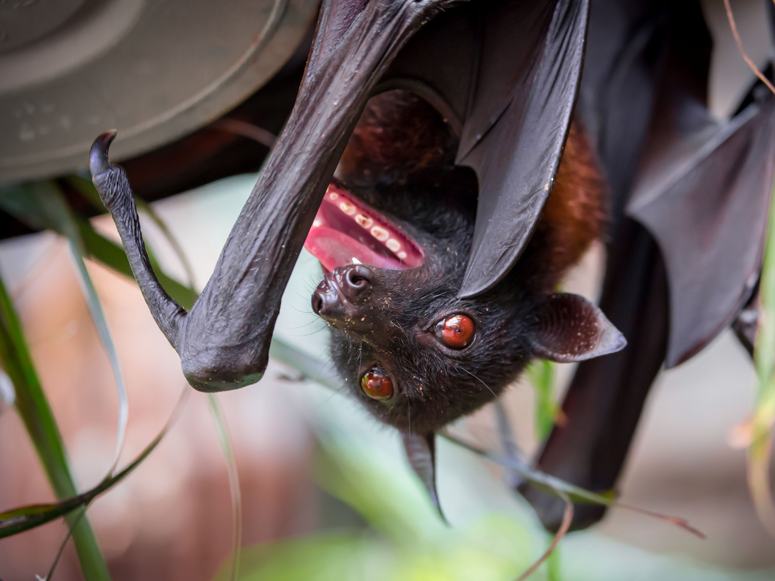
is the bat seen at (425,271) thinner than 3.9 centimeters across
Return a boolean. False
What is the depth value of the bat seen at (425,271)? 22.7 centimeters
